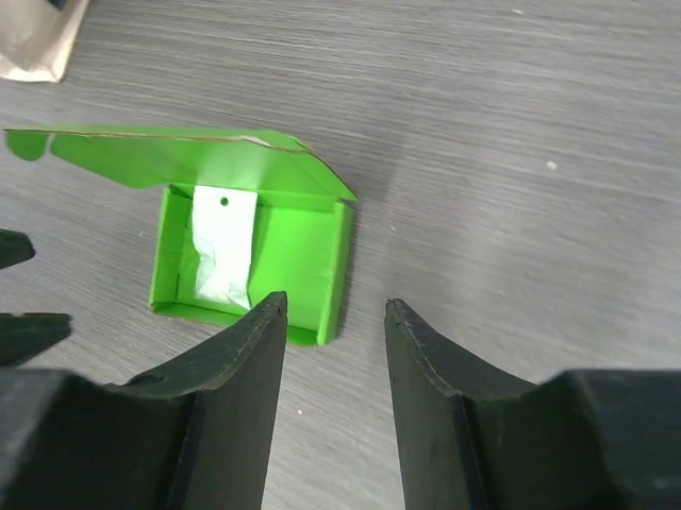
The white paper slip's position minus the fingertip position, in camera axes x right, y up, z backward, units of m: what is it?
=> -0.073, 0.045, -0.118
